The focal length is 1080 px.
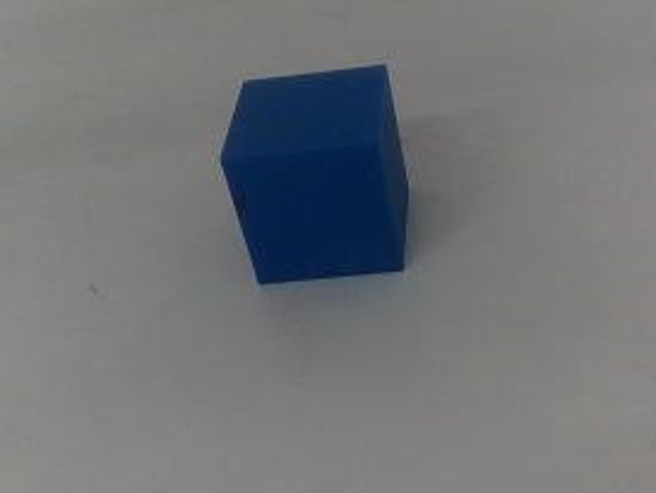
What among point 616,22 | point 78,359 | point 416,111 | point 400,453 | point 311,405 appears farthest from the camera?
point 616,22

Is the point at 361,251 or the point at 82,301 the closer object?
the point at 361,251

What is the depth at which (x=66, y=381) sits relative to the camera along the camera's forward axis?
347mm

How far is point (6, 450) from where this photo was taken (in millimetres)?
325

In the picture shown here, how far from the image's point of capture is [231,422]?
1.037 ft

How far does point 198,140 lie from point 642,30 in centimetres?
19.5

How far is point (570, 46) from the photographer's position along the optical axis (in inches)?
18.34

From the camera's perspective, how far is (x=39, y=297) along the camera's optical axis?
0.389 m

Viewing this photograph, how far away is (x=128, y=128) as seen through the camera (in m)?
0.483

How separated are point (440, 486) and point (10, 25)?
1.418ft

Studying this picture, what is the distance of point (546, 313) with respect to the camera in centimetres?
32.8

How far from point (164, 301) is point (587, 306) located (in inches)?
5.61

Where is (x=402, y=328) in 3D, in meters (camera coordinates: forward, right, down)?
(0.336, 0.023, 0.025)

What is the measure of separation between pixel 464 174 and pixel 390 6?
0.165m

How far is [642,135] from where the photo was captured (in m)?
0.400

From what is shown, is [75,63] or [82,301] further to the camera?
[75,63]

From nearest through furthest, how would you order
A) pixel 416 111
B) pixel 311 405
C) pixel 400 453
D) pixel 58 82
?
pixel 400 453
pixel 311 405
pixel 416 111
pixel 58 82

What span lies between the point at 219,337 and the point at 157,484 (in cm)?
6.3

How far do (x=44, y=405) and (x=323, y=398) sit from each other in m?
0.090

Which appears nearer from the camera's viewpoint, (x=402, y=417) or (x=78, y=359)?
(x=402, y=417)

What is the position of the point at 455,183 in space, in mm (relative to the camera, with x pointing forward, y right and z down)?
(398, 47, -23)

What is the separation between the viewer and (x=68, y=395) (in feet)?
1.120

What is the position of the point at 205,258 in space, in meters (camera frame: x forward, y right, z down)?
(0.390, -0.044, 0.004)
